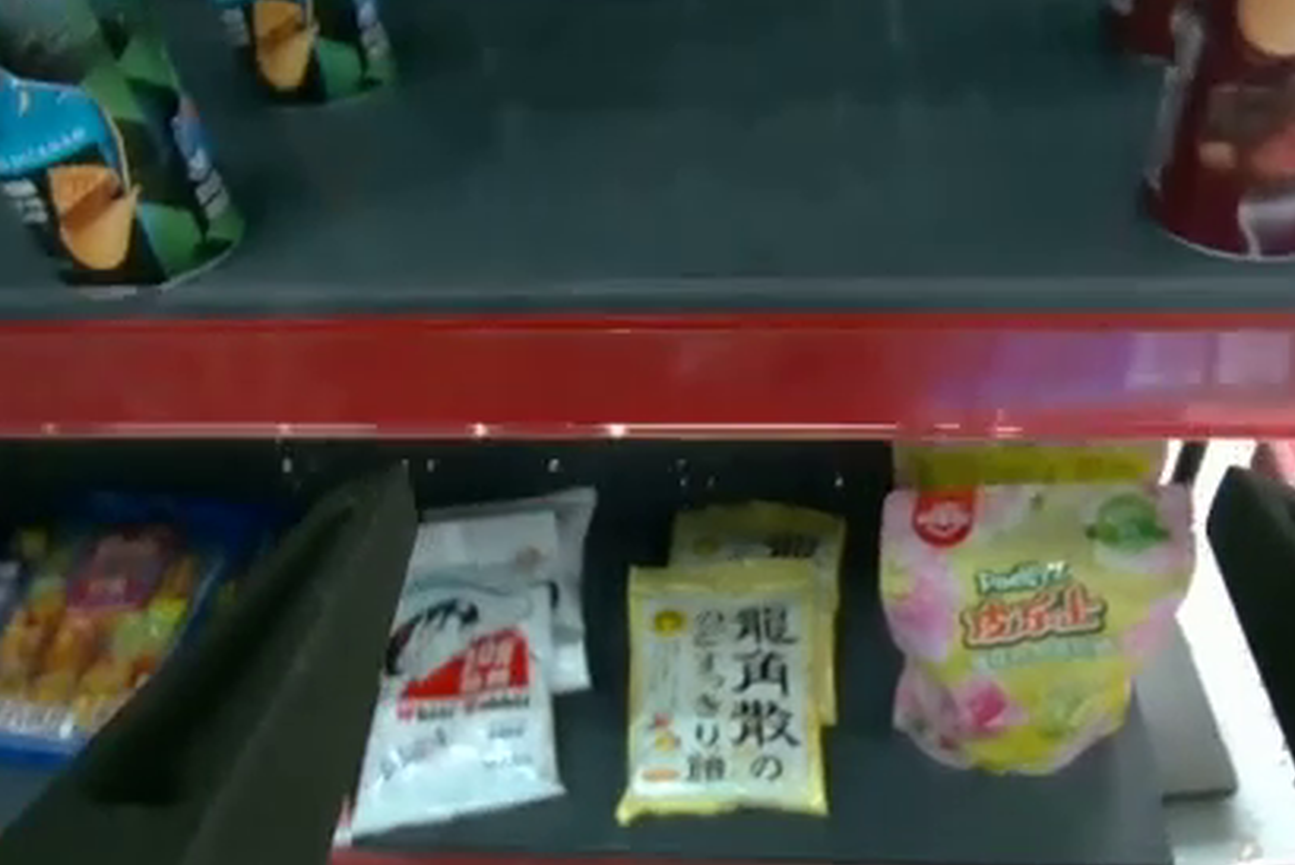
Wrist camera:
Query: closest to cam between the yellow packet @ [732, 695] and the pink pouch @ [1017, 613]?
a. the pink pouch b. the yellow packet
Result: a
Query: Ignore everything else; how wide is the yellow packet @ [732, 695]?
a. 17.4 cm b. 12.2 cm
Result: b
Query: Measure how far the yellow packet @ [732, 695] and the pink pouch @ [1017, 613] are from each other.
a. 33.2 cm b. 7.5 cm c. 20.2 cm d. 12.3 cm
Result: c
